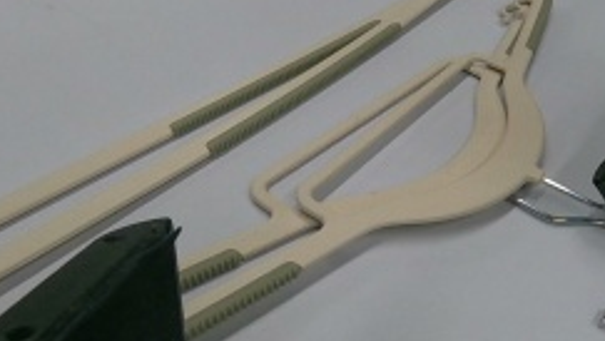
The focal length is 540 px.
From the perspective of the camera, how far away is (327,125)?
10.08 inches

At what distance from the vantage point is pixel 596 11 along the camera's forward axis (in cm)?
35.5

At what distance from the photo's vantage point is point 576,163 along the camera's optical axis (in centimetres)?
23.9

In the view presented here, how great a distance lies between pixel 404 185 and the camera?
22.3 cm

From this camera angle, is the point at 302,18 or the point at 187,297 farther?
the point at 302,18

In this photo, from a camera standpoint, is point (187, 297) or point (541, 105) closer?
point (187, 297)

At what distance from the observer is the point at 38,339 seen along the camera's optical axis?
63 millimetres

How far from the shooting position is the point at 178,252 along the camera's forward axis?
0.651 ft

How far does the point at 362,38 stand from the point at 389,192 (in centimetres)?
12.5

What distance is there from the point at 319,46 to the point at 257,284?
0.538 ft

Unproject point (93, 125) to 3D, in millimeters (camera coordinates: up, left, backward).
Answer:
(19, 92, -251)

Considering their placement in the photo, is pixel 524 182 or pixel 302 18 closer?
pixel 524 182

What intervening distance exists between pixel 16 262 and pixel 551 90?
10.26 inches

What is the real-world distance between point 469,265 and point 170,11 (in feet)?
0.765

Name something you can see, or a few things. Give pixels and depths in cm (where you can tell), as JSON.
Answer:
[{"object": "hangers", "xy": [489, 160]}, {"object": "hooks", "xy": [581, 220], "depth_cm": 21.1}]

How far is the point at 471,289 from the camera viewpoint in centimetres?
18.6

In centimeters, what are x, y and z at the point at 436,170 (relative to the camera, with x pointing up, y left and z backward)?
(0.0, -5.9, -23.2)

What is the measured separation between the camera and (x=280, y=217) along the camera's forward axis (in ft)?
0.685
